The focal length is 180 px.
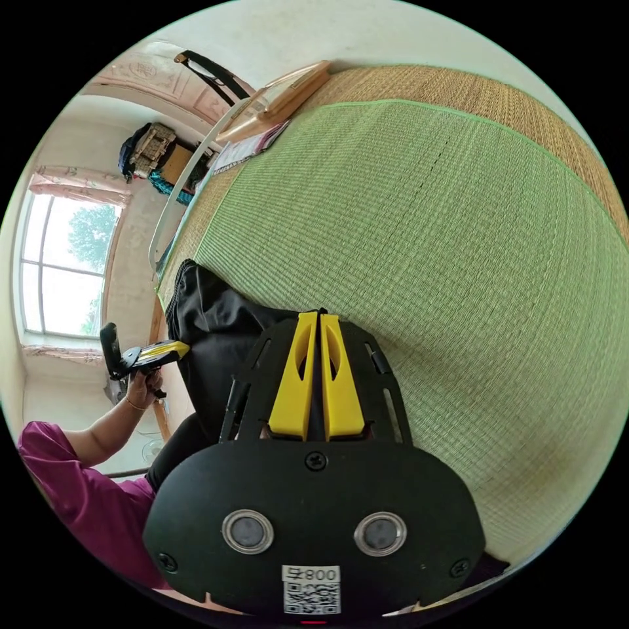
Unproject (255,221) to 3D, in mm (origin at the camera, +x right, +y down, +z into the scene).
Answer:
(-142, -217, 361)

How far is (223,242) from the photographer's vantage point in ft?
1.395

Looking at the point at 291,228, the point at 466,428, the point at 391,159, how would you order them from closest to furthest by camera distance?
the point at 466,428
the point at 391,159
the point at 291,228

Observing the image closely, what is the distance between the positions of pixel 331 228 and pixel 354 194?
0.066 metres

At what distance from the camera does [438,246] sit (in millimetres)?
176

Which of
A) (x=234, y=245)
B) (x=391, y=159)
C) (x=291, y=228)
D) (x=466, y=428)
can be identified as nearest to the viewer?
(x=466, y=428)

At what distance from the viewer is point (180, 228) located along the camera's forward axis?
680 millimetres

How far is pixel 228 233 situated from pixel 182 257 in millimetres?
371

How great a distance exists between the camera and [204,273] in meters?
0.403

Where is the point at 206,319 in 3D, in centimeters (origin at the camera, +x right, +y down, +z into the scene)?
(-23.9, 0.0, 35.0)

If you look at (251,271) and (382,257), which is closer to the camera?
(382,257)

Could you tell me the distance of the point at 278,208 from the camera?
1.067 feet

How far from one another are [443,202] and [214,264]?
1.684 ft

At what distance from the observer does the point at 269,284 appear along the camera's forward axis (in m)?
0.313

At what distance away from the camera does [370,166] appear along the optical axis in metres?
0.224

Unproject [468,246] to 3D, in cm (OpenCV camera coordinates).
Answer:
(16.9, -8.2, 15.7)

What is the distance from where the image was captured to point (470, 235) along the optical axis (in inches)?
6.11

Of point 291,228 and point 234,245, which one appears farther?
point 234,245

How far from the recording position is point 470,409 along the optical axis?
0.144 m

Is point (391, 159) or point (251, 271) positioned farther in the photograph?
point (251, 271)

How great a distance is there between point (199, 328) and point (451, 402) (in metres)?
0.477

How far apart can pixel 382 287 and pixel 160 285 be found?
1011 millimetres

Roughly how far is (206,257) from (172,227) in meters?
3.185
